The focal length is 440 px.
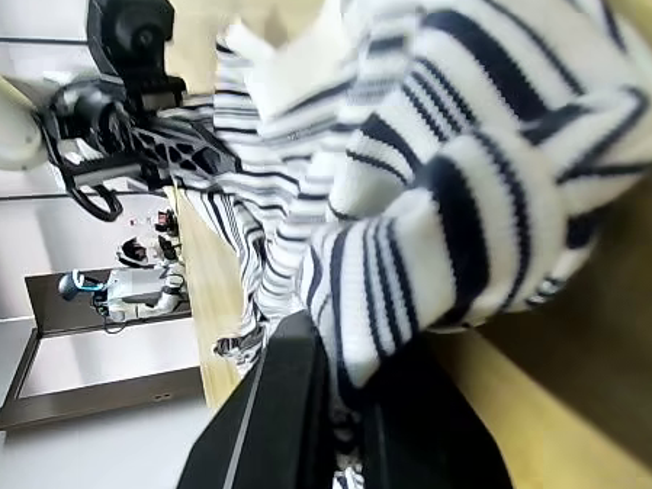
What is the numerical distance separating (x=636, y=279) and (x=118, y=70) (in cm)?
29.3

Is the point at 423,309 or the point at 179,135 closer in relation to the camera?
the point at 423,309

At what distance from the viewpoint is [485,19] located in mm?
71

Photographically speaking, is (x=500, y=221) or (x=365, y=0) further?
(x=365, y=0)

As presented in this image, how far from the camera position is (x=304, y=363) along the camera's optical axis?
68mm

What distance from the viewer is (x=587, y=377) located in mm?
77

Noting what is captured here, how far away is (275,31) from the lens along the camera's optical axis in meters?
0.217

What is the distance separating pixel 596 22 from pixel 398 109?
31 millimetres

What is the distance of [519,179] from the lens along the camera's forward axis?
6.1 centimetres

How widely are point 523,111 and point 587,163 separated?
0.014 metres

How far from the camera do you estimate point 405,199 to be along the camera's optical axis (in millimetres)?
66

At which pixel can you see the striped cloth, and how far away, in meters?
(474, 198), 0.061 meters

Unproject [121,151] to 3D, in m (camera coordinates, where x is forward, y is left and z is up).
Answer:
(0.282, 0.122, 0.054)

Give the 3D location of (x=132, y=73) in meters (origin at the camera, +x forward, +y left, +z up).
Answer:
(0.286, 0.114, 0.101)

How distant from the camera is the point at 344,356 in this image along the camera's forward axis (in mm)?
66

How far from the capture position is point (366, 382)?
6.4 cm

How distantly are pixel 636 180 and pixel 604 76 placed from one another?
0.049 ft

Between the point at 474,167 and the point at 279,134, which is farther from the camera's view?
the point at 279,134
